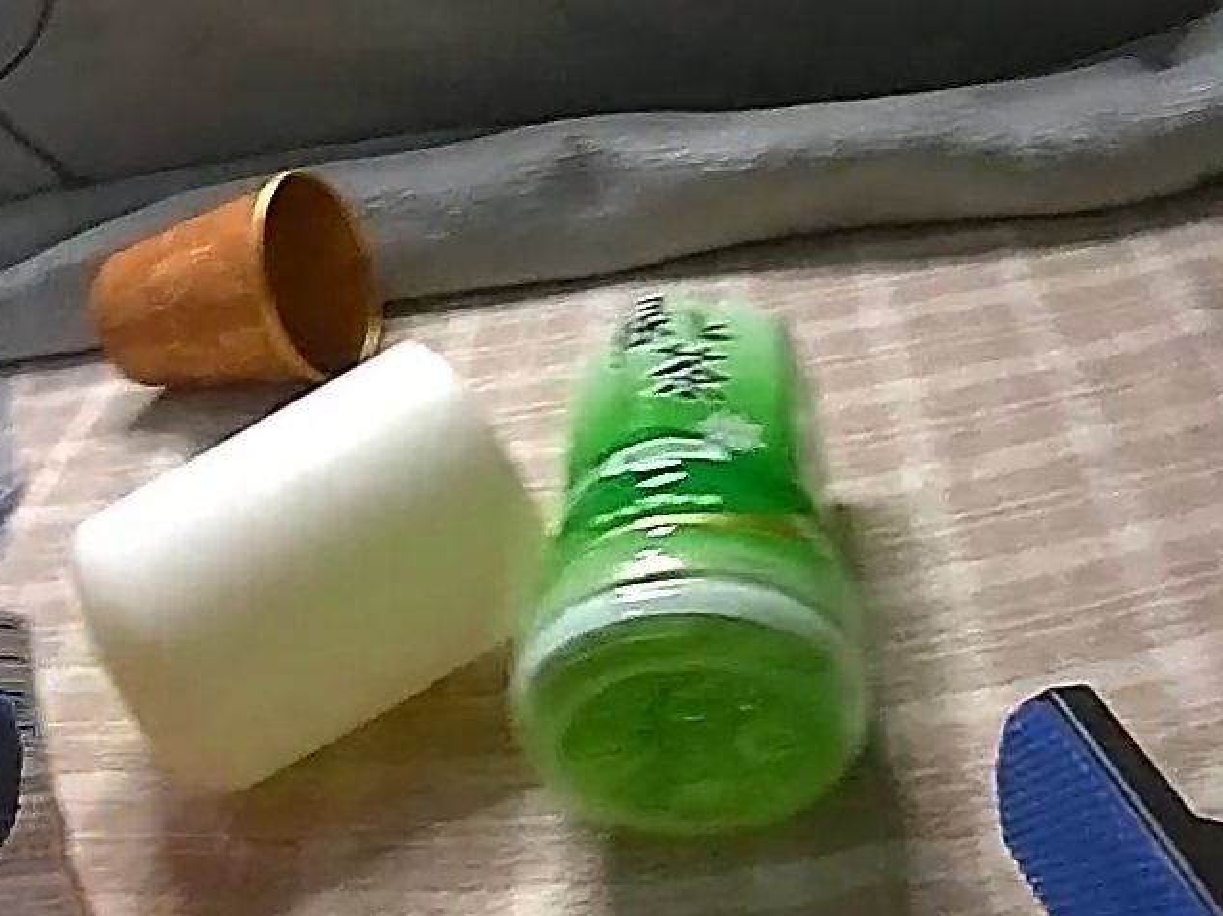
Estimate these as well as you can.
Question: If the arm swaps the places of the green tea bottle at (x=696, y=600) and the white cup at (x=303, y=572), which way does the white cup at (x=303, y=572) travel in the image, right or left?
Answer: right

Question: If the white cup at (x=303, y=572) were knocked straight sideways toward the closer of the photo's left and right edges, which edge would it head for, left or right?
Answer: left

